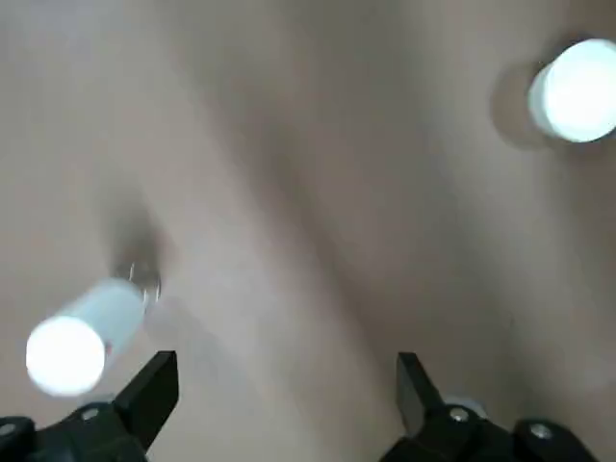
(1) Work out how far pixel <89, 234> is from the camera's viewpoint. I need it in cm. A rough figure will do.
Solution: It's roughly 45 cm from the lens.
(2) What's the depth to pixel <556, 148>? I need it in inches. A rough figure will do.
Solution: About 20 in from the camera.
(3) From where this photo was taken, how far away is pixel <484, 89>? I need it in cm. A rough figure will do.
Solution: 48 cm.
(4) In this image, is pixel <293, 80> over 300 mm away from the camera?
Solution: Yes
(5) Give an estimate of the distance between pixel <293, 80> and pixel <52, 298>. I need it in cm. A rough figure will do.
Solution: Around 40 cm.
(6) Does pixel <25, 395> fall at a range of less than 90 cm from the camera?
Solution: Yes
